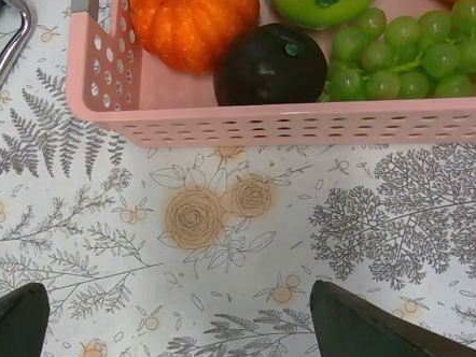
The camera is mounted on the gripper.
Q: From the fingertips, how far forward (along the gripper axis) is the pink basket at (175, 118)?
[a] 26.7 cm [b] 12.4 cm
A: [b]
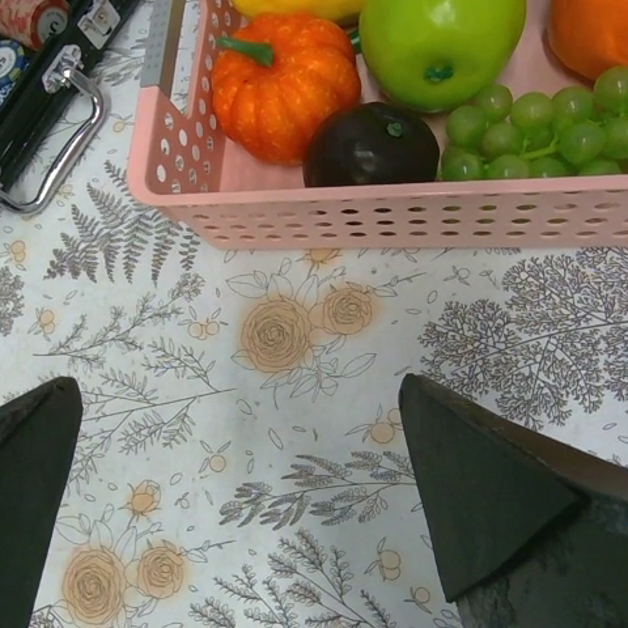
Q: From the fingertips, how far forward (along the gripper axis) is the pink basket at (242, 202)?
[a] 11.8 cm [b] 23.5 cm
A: [a]
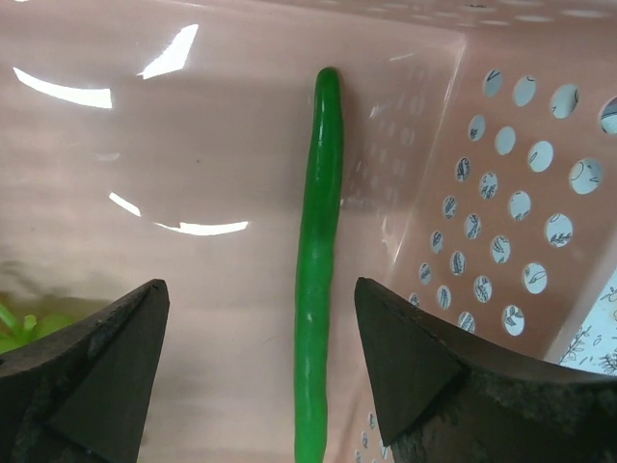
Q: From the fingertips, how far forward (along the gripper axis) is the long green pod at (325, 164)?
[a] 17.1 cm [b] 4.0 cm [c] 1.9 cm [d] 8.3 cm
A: [b]
